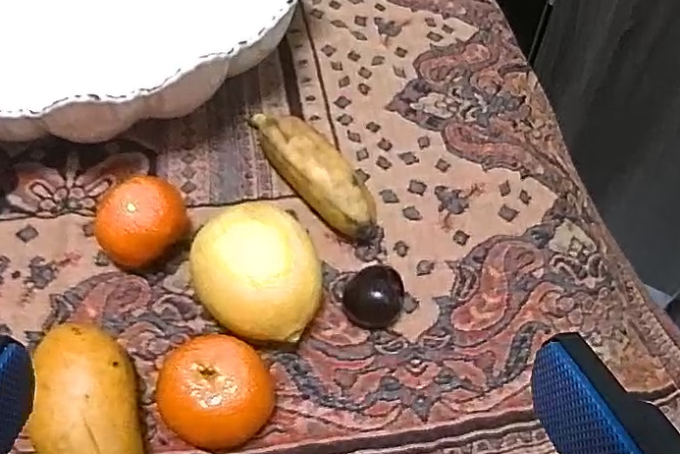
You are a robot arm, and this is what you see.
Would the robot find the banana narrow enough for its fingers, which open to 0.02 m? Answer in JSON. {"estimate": false}
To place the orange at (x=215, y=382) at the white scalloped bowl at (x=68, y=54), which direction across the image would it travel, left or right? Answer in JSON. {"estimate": "left"}
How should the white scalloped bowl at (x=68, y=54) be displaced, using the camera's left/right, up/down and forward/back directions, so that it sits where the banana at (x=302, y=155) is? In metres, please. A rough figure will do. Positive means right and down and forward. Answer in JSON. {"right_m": 0.16, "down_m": 0.07, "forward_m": -0.09}
